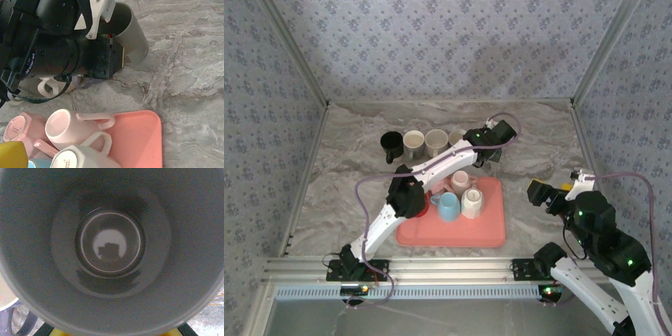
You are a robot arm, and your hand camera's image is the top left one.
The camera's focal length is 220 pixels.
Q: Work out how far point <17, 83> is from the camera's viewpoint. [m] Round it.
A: 0.24 m
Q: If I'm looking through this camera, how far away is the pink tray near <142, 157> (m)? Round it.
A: 0.40 m
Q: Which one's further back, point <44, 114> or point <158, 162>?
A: Point <44, 114>
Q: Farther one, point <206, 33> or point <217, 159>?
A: Point <206, 33>
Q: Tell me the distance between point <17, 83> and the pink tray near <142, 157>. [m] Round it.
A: 0.25 m
